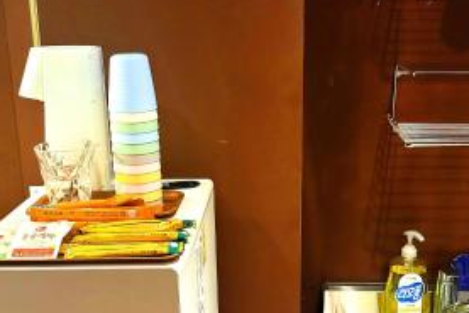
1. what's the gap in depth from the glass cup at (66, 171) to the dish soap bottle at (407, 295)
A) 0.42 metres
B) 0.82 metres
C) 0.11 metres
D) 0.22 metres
A
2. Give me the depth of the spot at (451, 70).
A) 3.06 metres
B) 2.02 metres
B
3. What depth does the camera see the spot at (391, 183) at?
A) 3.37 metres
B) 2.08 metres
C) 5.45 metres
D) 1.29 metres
B
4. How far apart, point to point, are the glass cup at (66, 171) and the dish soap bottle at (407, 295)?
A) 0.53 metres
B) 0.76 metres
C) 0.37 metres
B
